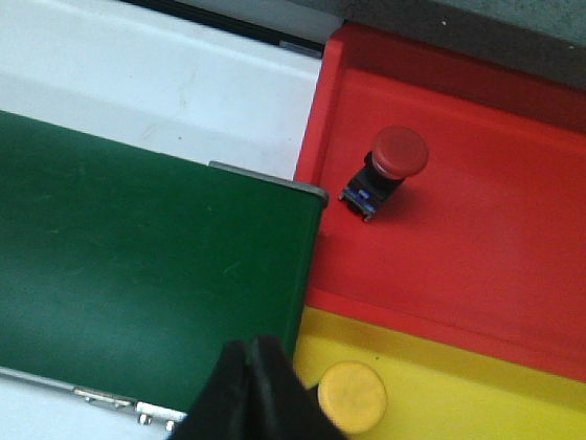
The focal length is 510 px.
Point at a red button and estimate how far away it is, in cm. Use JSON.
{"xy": [399, 147], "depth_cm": 33.8}
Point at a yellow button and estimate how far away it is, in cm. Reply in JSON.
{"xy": [352, 392], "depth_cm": 27.5}
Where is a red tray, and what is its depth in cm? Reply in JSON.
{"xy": [468, 261], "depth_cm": 39.7}
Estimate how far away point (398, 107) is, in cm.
44.6
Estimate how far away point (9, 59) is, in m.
0.415
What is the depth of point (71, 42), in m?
0.430
